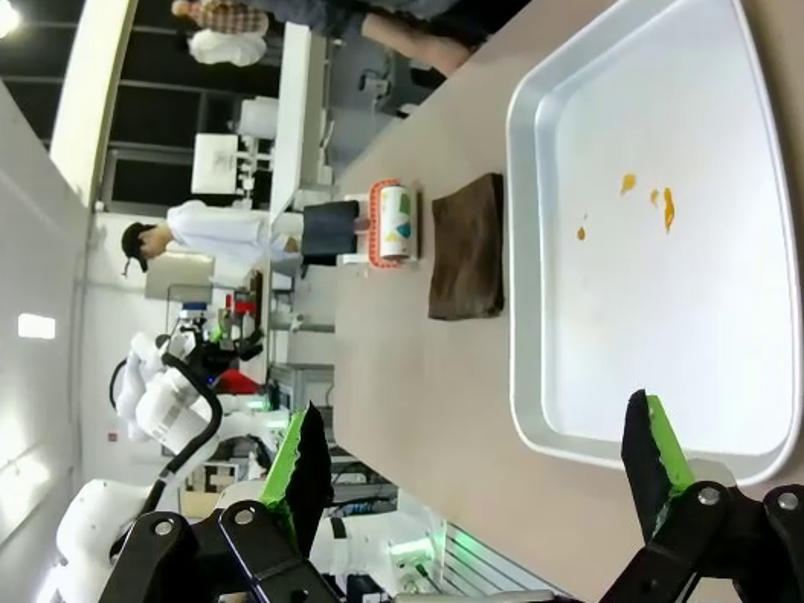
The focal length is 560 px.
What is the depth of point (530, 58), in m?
0.55
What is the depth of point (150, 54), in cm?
614.8
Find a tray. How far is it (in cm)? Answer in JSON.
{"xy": [652, 103], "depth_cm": 37.9}
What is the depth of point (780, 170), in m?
0.25
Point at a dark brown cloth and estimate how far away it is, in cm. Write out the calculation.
Location: (469, 217)
Opposite edges: (466, 187), (466, 318)
Size in pixels = 318 - 187 = 131 px
Physical size ≈ 15.6 cm
Depth = focal length · physical size / size in pixels = 560 · 15.6 / 131 = 66.7 cm
